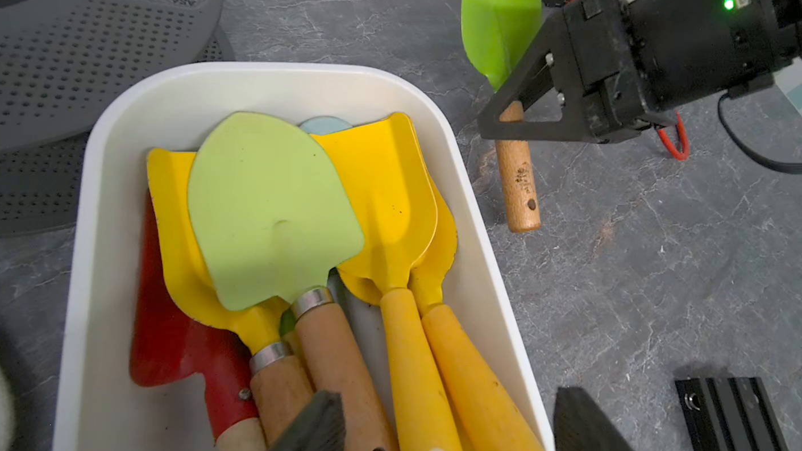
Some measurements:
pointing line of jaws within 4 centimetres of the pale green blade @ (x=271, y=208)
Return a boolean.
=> False
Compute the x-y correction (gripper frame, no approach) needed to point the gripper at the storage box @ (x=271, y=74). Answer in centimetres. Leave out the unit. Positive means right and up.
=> (-8.7, 5.2)
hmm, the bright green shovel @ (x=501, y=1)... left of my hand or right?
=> right
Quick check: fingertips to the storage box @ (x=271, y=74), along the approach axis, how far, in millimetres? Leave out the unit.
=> 136
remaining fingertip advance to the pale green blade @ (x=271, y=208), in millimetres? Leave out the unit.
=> 107
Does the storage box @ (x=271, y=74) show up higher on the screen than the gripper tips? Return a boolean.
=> True
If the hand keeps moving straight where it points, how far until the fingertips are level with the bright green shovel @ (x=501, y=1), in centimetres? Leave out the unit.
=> 21.6
